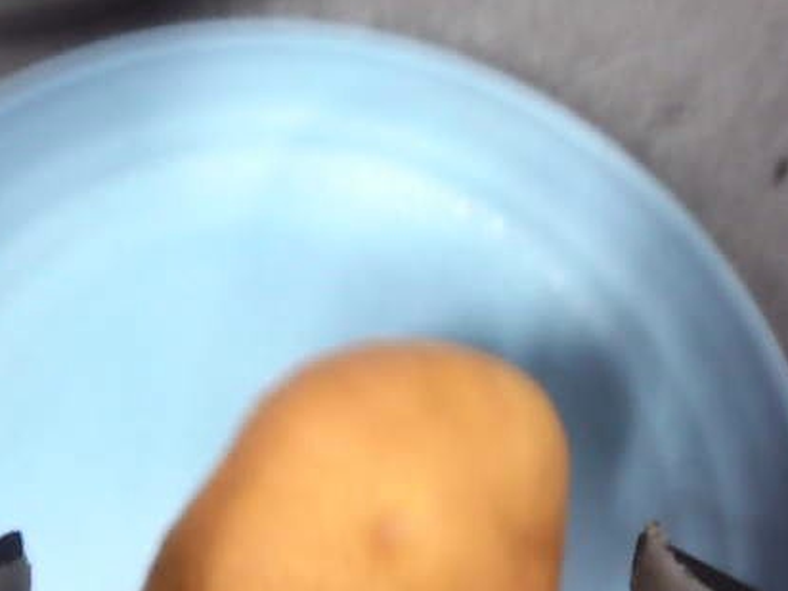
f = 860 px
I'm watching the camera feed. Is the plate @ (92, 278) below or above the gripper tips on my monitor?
The plate @ (92, 278) appears above the gripper tips in the picture.
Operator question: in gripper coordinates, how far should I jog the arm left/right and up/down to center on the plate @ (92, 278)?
The gripper should go 2.0 in to the left and 1.2 in up.
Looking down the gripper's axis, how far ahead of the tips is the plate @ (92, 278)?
2.3 in.
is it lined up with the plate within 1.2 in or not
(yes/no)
No
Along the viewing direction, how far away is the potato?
Close to 4.4 in.
